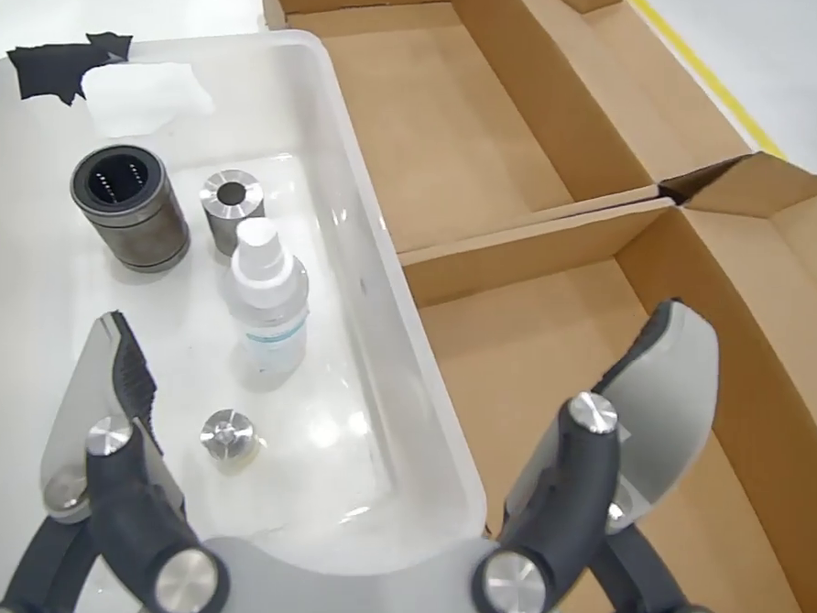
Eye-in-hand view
<question>Which horizontal direction does the dark bearing take toward the white spray bottle in this image, right or left?</question>
<answer>Right.</answer>
<question>To land on the small silver plug, should the grey bushing move up or down on screen?</question>
<answer>Down.</answer>
<question>Given the white spray bottle, is the grey bushing down or up from it in the picture?</question>
<answer>Up.</answer>
<question>From what you can see, is the dark bearing narrow enough to fit between fingers opened to 4 inches?</question>
<answer>Yes.</answer>
<question>Going by the picture alone, is the white spray bottle up or down from the dark bearing? One word.</question>
<answer>Down.</answer>
